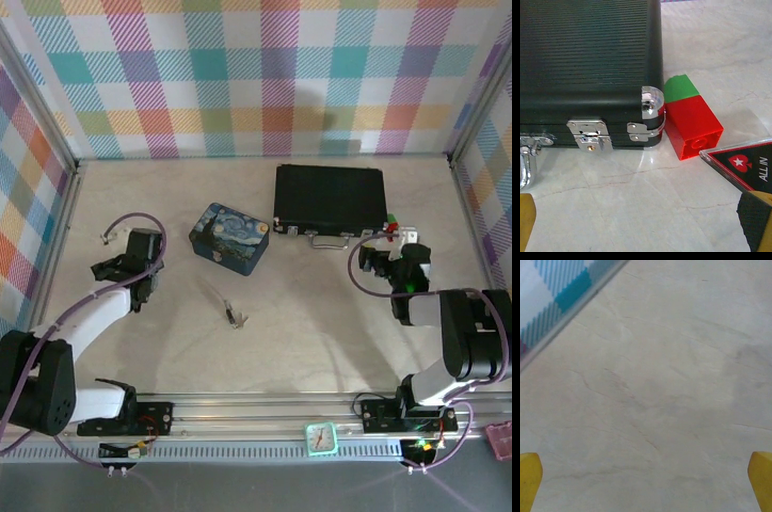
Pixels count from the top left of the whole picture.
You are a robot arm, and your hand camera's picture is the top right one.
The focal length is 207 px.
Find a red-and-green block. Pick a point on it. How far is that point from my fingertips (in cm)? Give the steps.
Where the fingertips would meet: pixel (637, 204), depth: about 9.3 cm
Red-and-green block: pixel (692, 117), depth: about 16.0 cm
Forward = object depth - fingertip depth = 16.0 - 9.3 = 6.7 cm
Right of the fingertips: about 4.3 cm
Down from the fingertips: about -4.2 cm
Straight-line distance = sqrt(forward^2 + right^2 + down^2) = sqrt(6.7^2 + 4.3^2 + (-4.2)^2) = 9.0 cm
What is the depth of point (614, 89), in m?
0.133
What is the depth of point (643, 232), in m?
0.141
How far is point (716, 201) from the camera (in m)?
0.150
